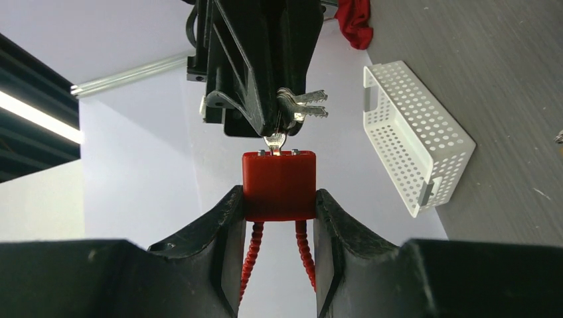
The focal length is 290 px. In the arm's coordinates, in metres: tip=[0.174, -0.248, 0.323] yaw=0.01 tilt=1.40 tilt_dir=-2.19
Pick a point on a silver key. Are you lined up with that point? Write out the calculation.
Silver key: at (275, 140)
Spot straight below the gripper: right of the image
Offset right in the image ≈ -0.029 m
Offset up in the image ≈ 0.013 m
Image right, in the arm's axes = (cos(yaw), sin(yaw)) = (cos(0.01), sin(0.01)) = (1.000, 0.010)
Image up, in the arm's axes = (-sin(yaw), cos(yaw)) = (-0.010, 1.000)
Move = offset right × image right + offset up × image up = -0.029 × (1.000, 0.010) + 0.013 × (-0.010, 1.000) = (-0.029, 0.013) m
Target = tip + move = (0.174, -0.248) + (-0.029, 0.013) = (0.145, -0.235) m
Length of the move = √((-0.029)² + 0.013²) = 0.032 m
Lined up (within 0.02 m)? 0.032 ≥ 0.02, so no
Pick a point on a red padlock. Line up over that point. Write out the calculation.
Red padlock: at (279, 185)
Spot straight below the gripper: right of the image
Offset right in the image ≈ -0.011 m
Offset up in the image ≈ 0.020 m
Image right, in the arm's axes = (cos(yaw), sin(yaw)) = (cos(0.01), sin(0.01)) = (1.000, 0.010)
Image up, in the arm's axes = (-sin(yaw), cos(yaw)) = (-0.010, 1.000)
Move = offset right × image right + offset up × image up = -0.011 × (1.000, 0.010) + 0.020 × (-0.010, 1.000) = (-0.011, 0.020) m
Target = tip + move = (0.174, -0.248) + (-0.011, 0.020) = (0.163, -0.228) m
Length of the move = √((-0.011)² + 0.020²) = 0.023 m
Already lined up (within 0.02 m)? 0.023 ≥ 0.02, so no
